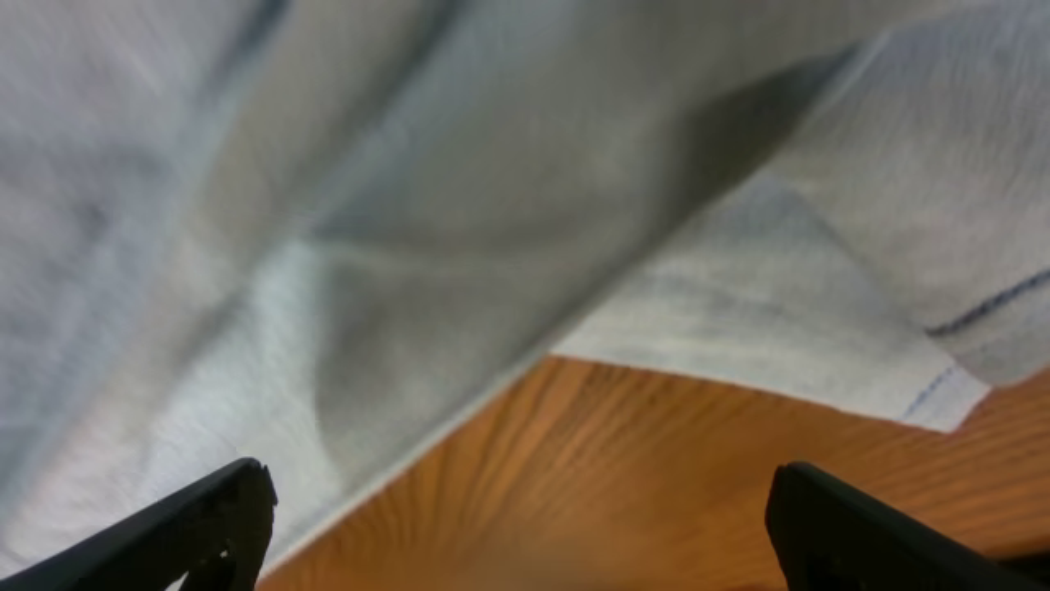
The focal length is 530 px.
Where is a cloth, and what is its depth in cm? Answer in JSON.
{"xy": [479, 146], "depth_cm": 12.6}
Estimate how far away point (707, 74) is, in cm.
10.2
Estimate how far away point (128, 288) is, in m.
0.204
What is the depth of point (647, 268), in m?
0.137
